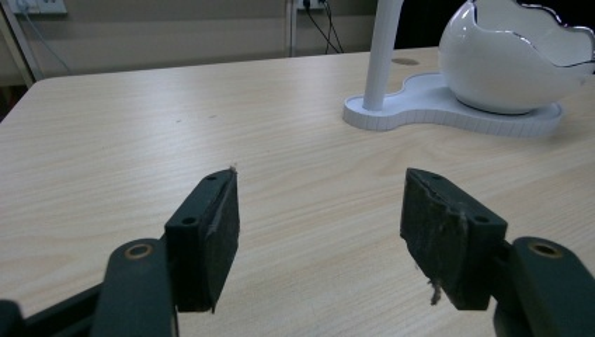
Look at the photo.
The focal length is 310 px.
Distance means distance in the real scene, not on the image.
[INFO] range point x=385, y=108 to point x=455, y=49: 85 mm
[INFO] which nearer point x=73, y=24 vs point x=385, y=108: point x=385, y=108
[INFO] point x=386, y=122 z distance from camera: 295 mm
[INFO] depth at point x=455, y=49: 293 mm
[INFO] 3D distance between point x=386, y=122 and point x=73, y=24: 1497 mm
